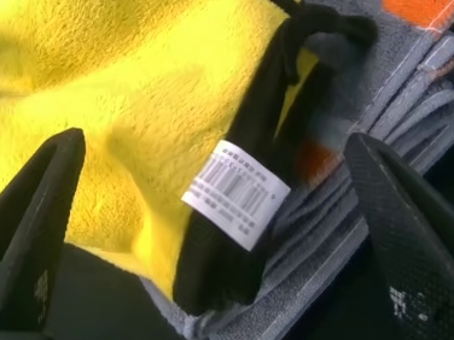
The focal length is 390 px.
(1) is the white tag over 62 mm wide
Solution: No
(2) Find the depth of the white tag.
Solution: 129 mm
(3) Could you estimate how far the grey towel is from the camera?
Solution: 174 mm
